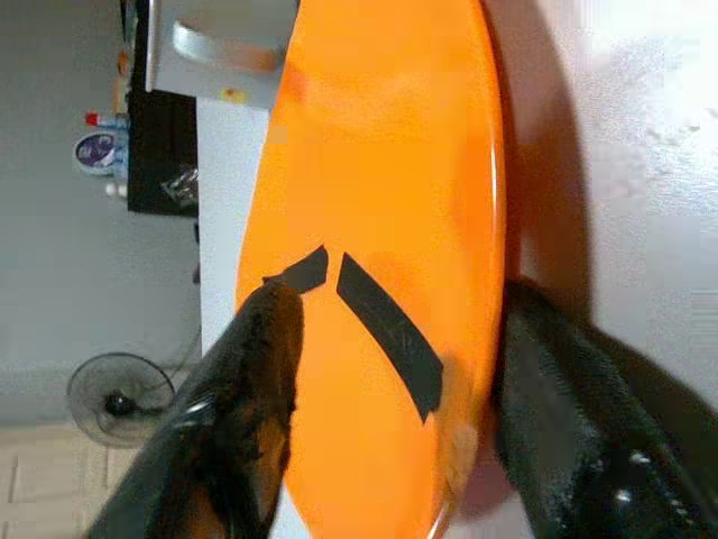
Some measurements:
| real distance point [674, 103] to point [242, 289] | 253 mm |
| point [571, 88] ↔ point [496, 257] distance | 35 mm |
| foreground pick, point [242, 289] vs point [496, 257] | Point [496, 257] |
| camera-to-point [641, 66] distance | 76 mm |
| point [540, 472]–point [641, 66] distance | 67 mm |
| point [571, 88] camera distance | 87 mm |
